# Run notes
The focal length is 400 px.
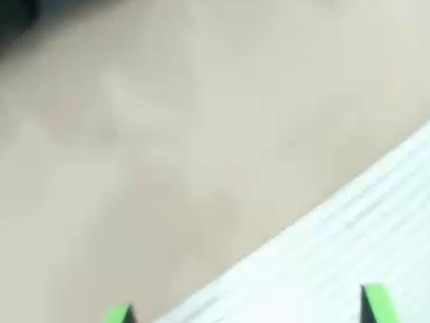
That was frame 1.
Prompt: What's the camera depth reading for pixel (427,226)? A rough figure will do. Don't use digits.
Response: sixty-five centimetres

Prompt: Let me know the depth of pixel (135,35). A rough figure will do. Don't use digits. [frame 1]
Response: forty-three centimetres

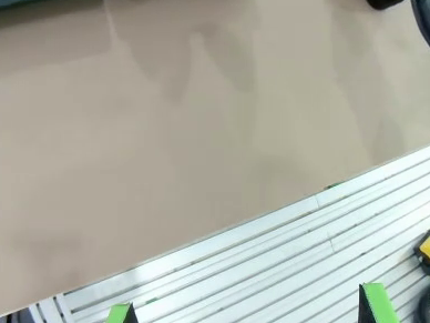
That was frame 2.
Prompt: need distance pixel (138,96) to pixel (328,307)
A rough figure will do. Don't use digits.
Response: fifty-one centimetres

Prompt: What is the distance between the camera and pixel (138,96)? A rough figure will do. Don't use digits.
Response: fifty-one centimetres

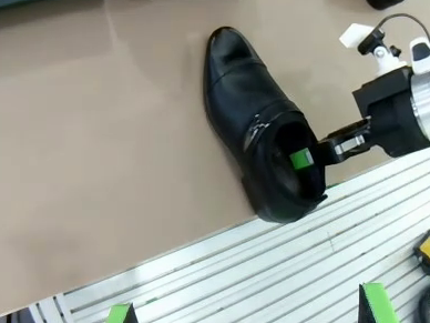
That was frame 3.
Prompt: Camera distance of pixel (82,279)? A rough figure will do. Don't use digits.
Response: forty-five centimetres

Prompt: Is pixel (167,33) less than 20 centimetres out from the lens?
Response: no

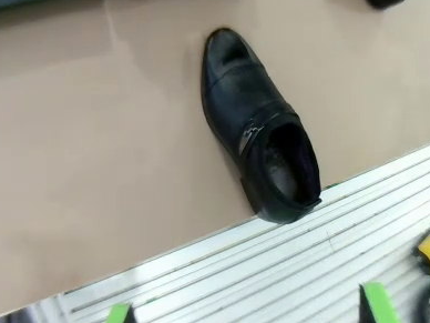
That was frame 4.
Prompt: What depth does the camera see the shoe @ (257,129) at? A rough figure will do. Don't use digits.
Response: forty-seven centimetres

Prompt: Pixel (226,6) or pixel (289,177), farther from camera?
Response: pixel (226,6)

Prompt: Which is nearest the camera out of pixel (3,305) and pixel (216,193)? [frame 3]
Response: pixel (3,305)

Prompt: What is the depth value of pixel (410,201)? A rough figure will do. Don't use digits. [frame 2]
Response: eighty-one centimetres

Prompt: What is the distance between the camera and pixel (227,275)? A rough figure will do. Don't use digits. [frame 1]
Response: fifty-nine centimetres

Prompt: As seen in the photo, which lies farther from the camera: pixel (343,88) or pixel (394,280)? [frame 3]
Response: pixel (394,280)

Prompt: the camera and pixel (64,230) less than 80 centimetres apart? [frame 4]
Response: yes

